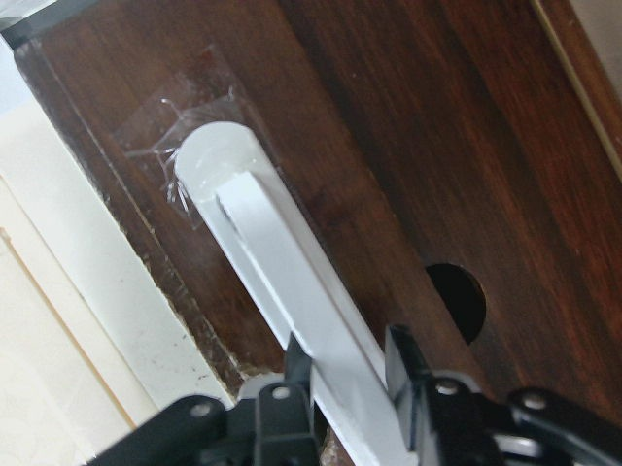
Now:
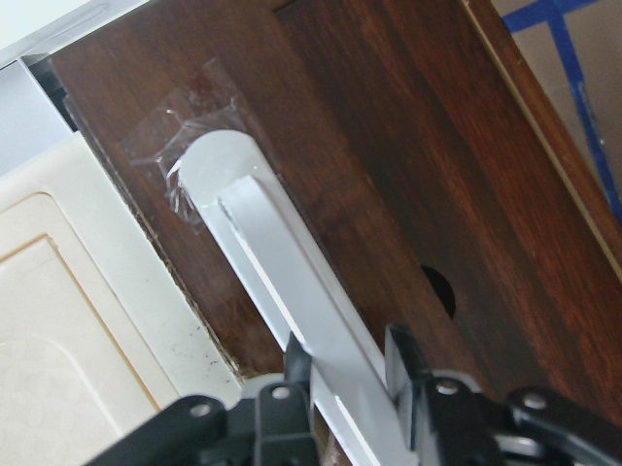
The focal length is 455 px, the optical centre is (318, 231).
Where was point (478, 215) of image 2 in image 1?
[516, 205]
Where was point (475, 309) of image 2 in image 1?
[509, 314]
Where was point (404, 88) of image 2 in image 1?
[435, 51]
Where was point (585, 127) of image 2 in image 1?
out of view
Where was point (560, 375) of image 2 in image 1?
[600, 388]
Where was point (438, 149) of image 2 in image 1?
[473, 126]
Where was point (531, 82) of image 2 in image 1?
[583, 47]
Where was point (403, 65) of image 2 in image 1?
[434, 22]
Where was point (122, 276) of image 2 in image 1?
[91, 275]
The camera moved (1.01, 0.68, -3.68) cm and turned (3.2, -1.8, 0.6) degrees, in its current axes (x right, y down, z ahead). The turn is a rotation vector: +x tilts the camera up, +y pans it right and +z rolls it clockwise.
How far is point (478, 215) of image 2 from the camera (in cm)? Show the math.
Same point in image 1: (516, 205)
Lens distortion: small
Without the rotation = (516, 205) rotated by (-3.2, 1.8, -0.6) degrees = (533, 228)
Parallax in x = 533 − 478 = 55 px
Pixels from centre = 533 − 318 = 215 px
Depth = (focal length × move right − pixels from centre × move ahead) ÷ parallax = (455 × 1.01 − 215 × (-3.68)) ÷ 55 = (459.55 − (-791.2)) ÷ 55 = 1250.75 ÷ 55 = 22.7 cm
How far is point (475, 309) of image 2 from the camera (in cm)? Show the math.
Same point in image 1: (509, 314)
Lens distortion: small
Without the rotation = (509, 314) rotated by (-3.2, 1.8, -0.6) degrees = (529, 340)
Parallax in x = 529 − 475 = 54 px
Pixels from centre = 529 − 318 = 211 px
Depth = (focal length × move right − pixels from centre × move ahead) ÷ parallax = (455 × 1.01 − 211 × (-3.68)) ÷ 54 = (459.55 − (-776.48)) ÷ 54 = 1236.03 ÷ 54 = 22.9 cm
